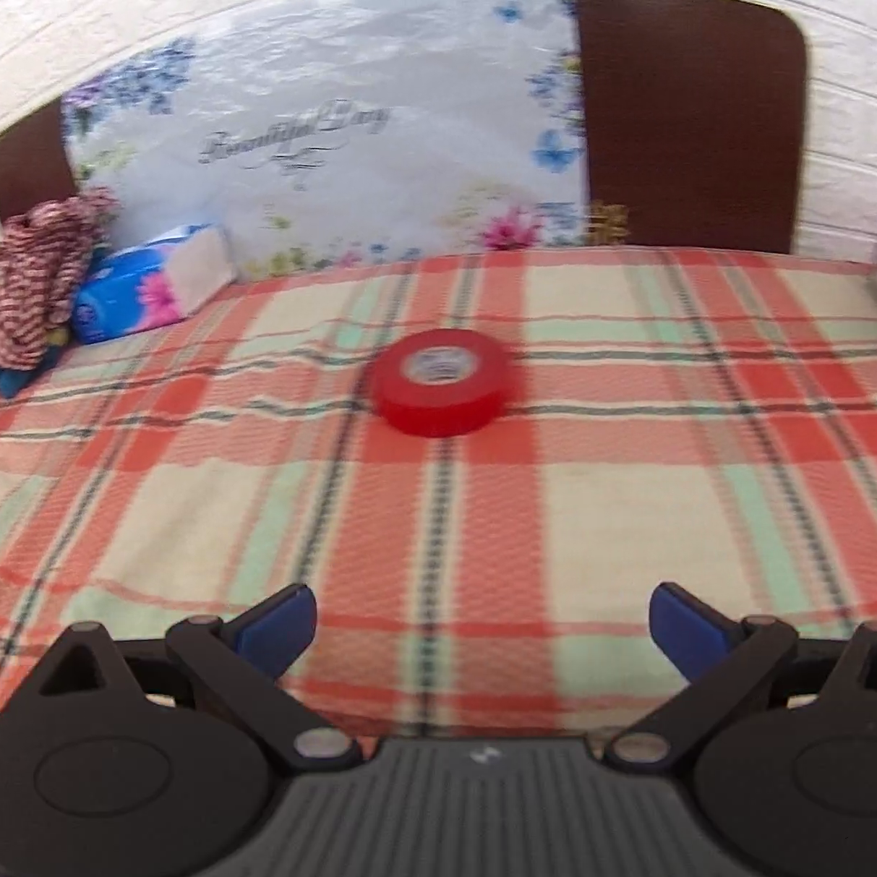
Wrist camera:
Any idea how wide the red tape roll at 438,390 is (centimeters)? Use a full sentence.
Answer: To fit around the red tape roll at 438,390, the fingers should spread 7.2 cm.
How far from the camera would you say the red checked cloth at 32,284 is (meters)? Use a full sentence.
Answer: From where the picture was taken, the red checked cloth at 32,284 is about 0.313 m away.
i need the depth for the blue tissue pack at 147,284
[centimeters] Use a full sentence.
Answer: Along the camera's viewing axis, the blue tissue pack at 147,284 is 36.2 cm out.
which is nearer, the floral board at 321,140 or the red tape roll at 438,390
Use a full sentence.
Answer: Comparing how far the floral board at 321,140 and the red tape roll at 438,390 are from the camera, the nearer is the red tape roll.
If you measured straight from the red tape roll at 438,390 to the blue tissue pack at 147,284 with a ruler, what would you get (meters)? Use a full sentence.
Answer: In the real scene, the red tape roll at 438,390 and the blue tissue pack at 147,284 are separated by 0.295 m, point to point.
